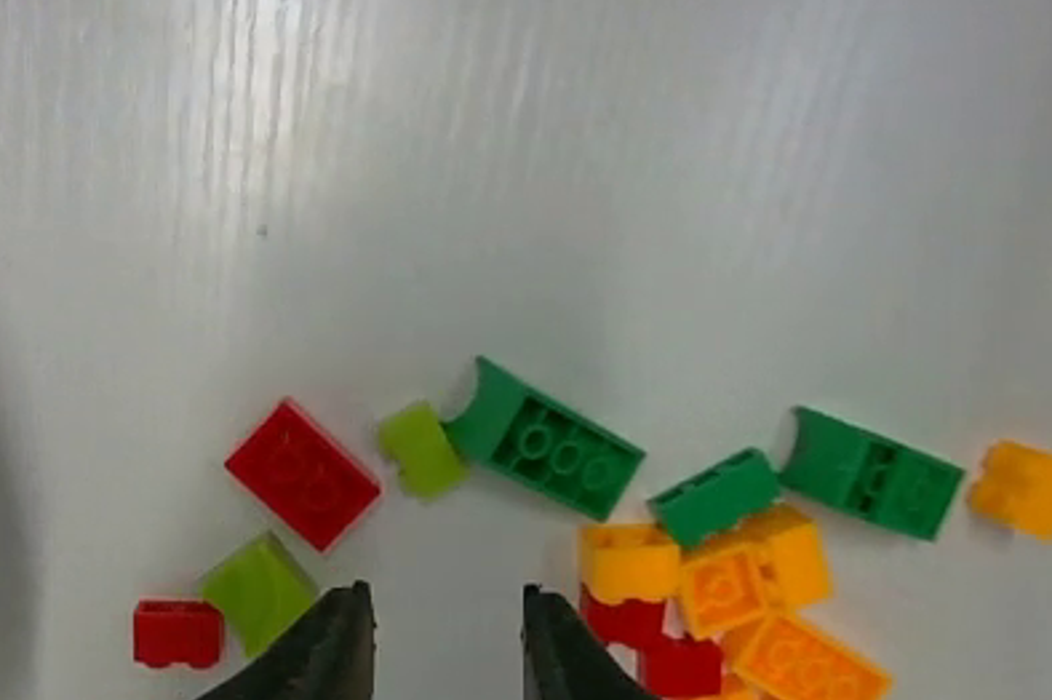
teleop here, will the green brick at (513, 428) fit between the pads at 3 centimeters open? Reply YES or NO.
YES
